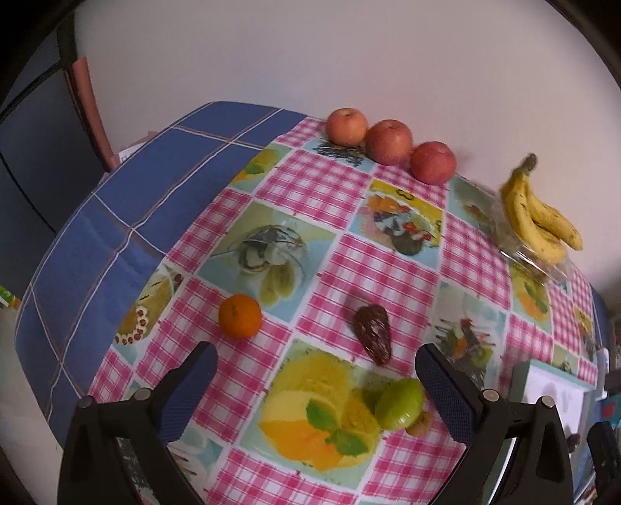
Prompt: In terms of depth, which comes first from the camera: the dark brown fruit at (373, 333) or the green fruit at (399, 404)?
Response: The green fruit

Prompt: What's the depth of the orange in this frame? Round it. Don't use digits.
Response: Seven inches

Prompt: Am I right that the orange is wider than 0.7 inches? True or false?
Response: True

